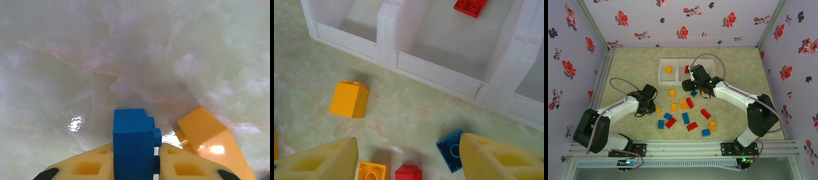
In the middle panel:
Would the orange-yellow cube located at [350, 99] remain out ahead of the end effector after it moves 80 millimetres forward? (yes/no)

Yes

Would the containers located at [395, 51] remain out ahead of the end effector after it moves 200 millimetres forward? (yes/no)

No

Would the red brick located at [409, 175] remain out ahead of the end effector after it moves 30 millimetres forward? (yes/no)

Yes

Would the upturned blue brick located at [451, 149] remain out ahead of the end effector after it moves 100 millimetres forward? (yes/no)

No

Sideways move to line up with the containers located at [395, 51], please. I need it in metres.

Left 0.013 metres

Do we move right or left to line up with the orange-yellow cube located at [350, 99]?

Left

